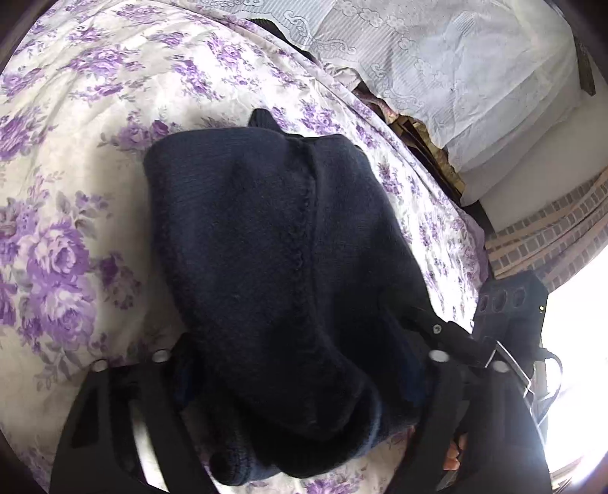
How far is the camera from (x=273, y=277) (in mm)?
92

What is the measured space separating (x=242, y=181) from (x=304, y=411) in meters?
0.10

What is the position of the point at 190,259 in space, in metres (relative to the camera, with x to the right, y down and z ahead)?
(-0.040, 0.003, 0.078)

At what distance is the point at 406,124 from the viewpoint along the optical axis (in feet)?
1.76

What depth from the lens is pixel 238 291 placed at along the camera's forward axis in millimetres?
85

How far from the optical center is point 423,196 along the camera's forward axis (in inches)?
17.73

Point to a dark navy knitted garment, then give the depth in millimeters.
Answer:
[266,236], 96 millimeters

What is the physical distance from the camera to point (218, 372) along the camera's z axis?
0.07 metres

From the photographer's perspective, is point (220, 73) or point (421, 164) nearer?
point (220, 73)

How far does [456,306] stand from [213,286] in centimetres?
46.0

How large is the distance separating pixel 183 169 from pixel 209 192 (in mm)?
15

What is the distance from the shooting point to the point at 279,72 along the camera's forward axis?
255 mm

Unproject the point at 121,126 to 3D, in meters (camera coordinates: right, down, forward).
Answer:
(-0.100, -0.069, 0.087)

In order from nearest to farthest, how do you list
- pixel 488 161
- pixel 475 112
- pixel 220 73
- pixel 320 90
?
pixel 220 73
pixel 320 90
pixel 475 112
pixel 488 161

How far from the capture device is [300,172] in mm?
118

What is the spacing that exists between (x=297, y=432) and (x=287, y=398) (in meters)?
0.01

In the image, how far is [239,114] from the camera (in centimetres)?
18.5

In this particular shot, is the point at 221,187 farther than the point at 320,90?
No
